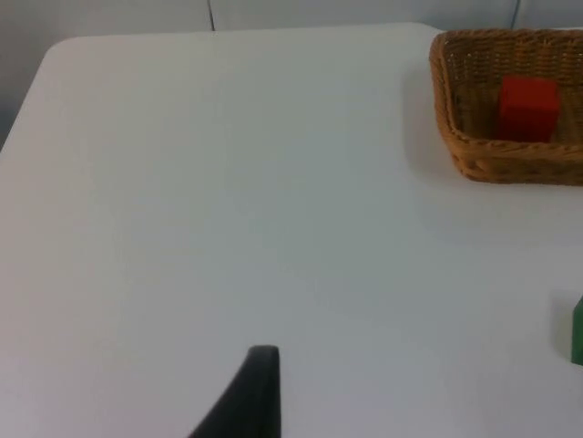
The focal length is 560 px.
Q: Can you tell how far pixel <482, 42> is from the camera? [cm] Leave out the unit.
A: 60.2
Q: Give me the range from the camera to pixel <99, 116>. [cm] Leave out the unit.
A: 63.1
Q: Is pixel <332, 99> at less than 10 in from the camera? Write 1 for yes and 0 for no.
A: 0
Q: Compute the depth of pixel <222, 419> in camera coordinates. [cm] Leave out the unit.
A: 8.5
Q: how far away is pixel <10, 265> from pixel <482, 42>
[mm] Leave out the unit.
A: 517
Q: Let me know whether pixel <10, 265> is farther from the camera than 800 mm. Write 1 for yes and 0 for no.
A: 0
